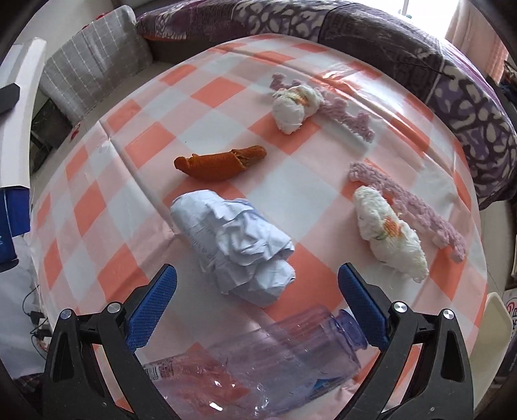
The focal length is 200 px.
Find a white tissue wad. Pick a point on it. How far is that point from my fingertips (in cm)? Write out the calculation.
Where the fingertips would meet: at (260, 265), depth ≈ 12.9 cm
White tissue wad: at (243, 253), depth ≈ 10.5 cm
Ahead = object depth - fingertip depth = 10.5 - 12.9 = -2.4 cm
Right of the fingertips ≈ -0.9 cm
Down from the fingertips ≈ -1.4 cm
Total distance = √(ahead² + right² + down²) = √((-2.4)² + (-0.9)² + (-1.4)²) = 2.9 cm
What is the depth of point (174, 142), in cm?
19.6
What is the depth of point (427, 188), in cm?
15.1
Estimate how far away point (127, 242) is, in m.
0.16
